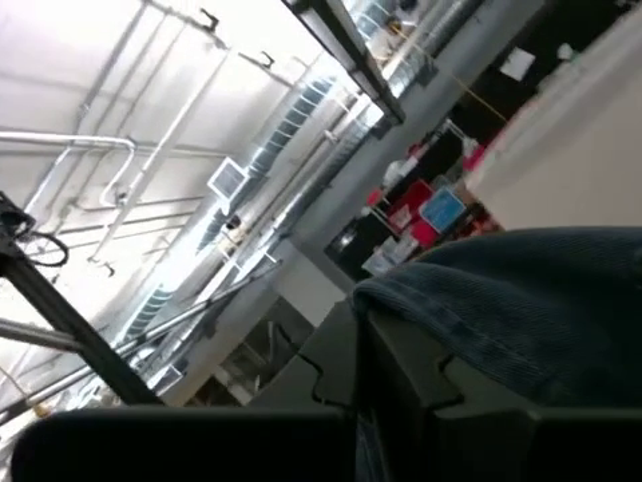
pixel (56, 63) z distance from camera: 2.03m
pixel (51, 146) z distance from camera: 2.34m
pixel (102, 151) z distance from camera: 2.71m
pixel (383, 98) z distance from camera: 3.82m
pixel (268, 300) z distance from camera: 5.61m
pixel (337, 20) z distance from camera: 2.13m
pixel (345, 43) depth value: 2.40m
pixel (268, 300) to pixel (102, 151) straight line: 3.27m
